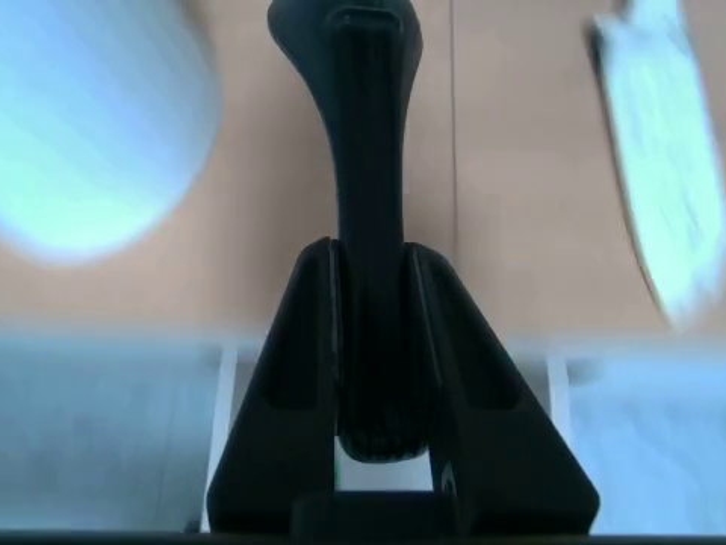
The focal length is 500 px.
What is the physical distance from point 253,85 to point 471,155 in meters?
0.156

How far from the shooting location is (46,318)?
0.288 meters

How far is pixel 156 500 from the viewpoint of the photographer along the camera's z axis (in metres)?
1.015

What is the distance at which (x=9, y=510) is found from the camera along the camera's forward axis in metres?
1.048

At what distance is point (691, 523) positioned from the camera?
86.4cm

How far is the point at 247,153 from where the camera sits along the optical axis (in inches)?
12.36

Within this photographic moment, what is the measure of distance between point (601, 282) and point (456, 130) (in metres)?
0.122

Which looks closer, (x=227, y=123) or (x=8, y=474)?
(x=227, y=123)

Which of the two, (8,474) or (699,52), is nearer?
(699,52)

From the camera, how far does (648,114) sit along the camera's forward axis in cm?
28.1

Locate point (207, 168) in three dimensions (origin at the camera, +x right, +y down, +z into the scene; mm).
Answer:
(-100, -66, 311)

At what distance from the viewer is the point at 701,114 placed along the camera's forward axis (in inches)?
11.43

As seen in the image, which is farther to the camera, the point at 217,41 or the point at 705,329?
the point at 217,41

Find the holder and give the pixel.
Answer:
(34,123)

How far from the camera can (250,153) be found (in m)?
0.314

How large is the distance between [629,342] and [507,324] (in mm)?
59

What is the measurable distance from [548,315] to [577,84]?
0.502ft

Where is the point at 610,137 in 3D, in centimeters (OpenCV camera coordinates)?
(14.3, -7.9, 29.4)

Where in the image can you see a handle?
(371, 167)
